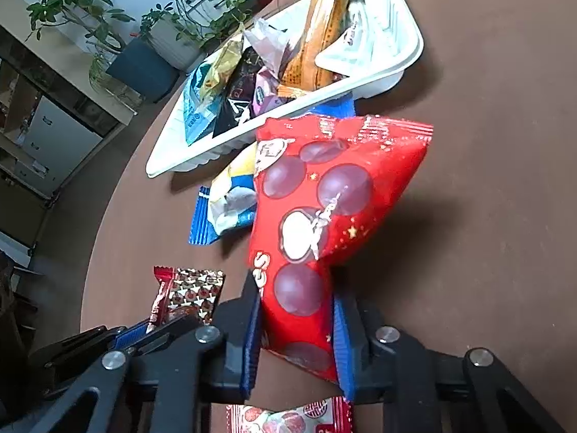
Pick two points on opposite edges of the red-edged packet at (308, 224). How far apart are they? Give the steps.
True size ≈ 7.9 cm
Edge pixels: (265, 335), (351, 117)
Apparent size = √((351 - 265)² + (335 - 117)²) = 234 px
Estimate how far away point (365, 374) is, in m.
0.06
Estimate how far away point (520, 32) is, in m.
0.15
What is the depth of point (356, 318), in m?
0.08
